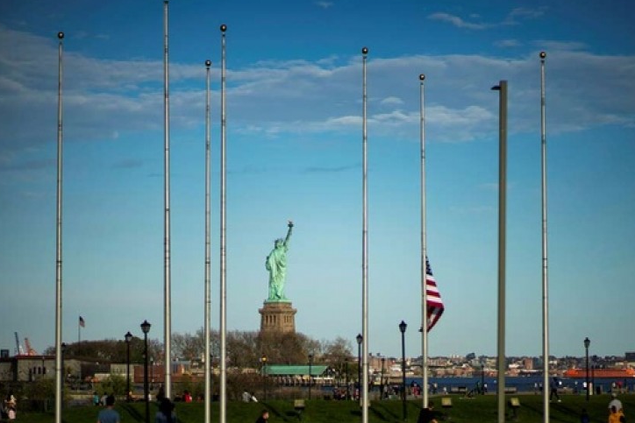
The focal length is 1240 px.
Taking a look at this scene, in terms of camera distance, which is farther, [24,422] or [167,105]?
[24,422]

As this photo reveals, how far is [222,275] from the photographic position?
174 ft

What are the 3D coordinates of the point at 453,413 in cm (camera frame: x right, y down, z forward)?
(743, 1111, 6770)

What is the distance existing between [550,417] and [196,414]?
19152mm

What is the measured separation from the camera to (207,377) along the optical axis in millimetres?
52561

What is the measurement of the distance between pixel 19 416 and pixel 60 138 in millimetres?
21877

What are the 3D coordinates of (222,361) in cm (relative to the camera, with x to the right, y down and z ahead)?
(-395, 623, 5149)

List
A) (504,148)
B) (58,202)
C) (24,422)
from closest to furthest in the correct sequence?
(504,148) → (58,202) → (24,422)

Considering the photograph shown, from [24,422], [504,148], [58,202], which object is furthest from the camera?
[24,422]

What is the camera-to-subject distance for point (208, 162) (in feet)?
179

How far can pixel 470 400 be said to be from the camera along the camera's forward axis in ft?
239

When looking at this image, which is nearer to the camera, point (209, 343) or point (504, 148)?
point (504, 148)

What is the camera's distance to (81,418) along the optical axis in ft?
204

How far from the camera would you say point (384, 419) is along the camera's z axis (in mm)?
64960

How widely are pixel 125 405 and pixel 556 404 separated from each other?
25.1 metres

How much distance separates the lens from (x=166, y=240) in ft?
156

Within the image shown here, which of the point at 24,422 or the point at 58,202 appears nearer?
the point at 58,202

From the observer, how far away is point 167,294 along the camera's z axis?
46712 millimetres

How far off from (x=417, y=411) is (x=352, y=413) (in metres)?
3.80

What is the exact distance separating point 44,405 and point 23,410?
2.62 meters

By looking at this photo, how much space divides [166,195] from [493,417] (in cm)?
2717

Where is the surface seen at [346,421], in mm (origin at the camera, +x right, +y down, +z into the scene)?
(1502, 11097, 65185)

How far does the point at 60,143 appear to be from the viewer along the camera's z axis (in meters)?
49.3
